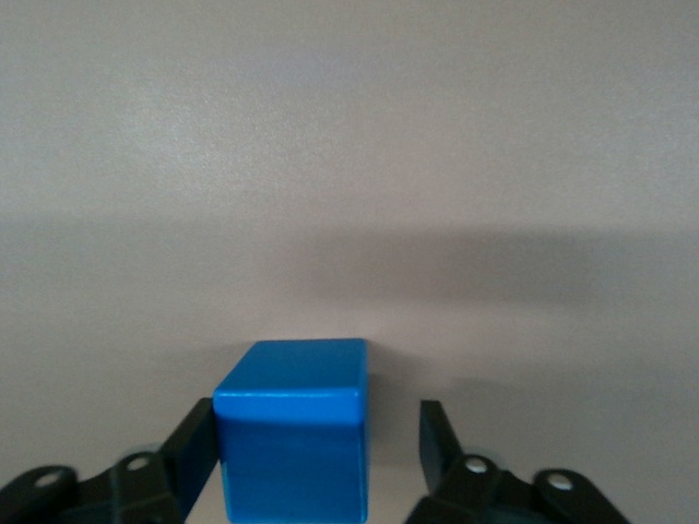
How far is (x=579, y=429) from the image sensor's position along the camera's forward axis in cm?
18.0

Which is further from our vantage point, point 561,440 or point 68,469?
point 561,440

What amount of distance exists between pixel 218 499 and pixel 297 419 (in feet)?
0.309

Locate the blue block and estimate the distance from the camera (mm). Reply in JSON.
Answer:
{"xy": [292, 431], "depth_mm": 136}

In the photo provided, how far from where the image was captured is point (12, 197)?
175 millimetres

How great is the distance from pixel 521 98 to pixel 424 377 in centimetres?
11.7

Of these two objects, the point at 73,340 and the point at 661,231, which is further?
the point at 73,340

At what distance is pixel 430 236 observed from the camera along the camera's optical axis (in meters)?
0.169

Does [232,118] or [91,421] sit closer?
[232,118]

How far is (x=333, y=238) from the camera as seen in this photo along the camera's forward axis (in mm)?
171

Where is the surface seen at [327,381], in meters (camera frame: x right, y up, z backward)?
(-0.008, -0.039, -0.142)

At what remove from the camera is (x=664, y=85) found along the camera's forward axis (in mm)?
156

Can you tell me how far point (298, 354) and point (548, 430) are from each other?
11.3 cm

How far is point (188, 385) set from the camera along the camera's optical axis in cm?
18.5

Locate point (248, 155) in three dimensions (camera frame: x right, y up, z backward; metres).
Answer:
(-0.041, 0.043, -0.168)

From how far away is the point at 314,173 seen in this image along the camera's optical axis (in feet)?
0.550

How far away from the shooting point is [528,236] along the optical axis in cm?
16.7

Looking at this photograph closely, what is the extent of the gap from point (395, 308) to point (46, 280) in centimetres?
15.1
